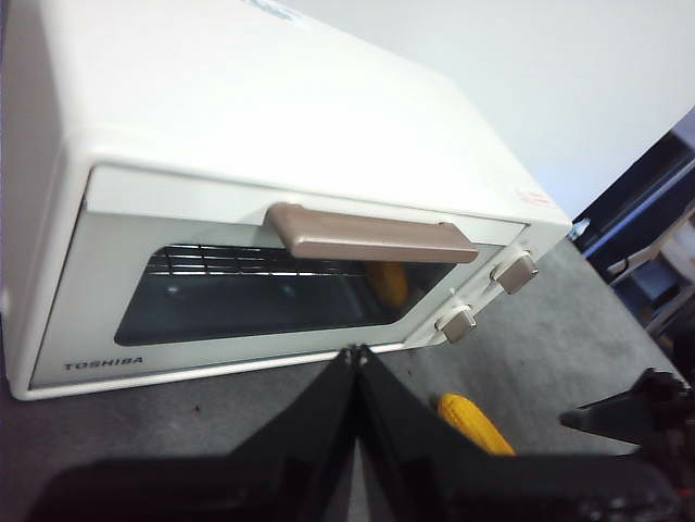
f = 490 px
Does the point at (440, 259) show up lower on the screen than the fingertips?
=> No.
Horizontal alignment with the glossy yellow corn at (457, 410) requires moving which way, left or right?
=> To grasp the glossy yellow corn at (457, 410), the jaws have to slide right.
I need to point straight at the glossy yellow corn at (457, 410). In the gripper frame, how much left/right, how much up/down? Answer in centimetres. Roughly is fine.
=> Aligning the claw with the glossy yellow corn at (457, 410) in the tool frame takes 9 centimetres to the right and 22 centimetres down.
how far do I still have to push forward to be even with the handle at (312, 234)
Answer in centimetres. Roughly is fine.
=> The handle at (312, 234) lies ahead of the gripper tips, along the gripper axis, by 11 centimetres.
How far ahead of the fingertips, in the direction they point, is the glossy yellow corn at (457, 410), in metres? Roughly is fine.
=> Depth-wise, along the approach, the glossy yellow corn at (457, 410) lies in front of the fingers by 0.27 metres.
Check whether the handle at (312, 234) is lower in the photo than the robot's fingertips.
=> No.
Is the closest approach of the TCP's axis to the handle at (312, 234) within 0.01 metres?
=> No.
